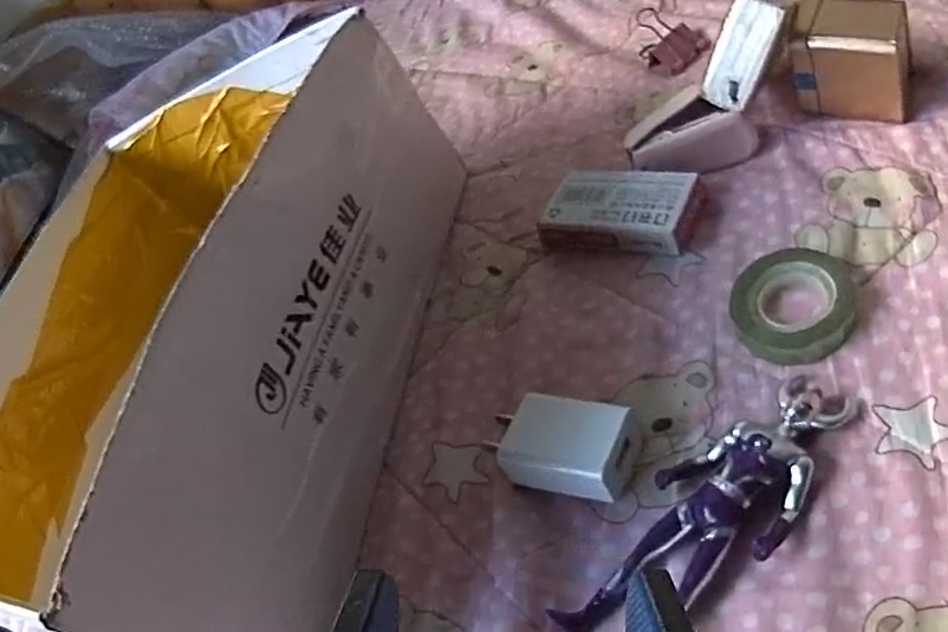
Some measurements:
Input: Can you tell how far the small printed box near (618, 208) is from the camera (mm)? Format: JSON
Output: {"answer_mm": 306}
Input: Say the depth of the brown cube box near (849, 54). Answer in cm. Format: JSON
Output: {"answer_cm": 26.4}
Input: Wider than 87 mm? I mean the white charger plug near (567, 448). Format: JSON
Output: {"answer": false}
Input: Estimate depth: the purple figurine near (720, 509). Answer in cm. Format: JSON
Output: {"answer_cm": 21.7}
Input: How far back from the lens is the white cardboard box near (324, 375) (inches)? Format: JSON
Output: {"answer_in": 11.3}
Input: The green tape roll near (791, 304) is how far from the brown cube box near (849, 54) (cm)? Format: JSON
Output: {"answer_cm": 12.1}
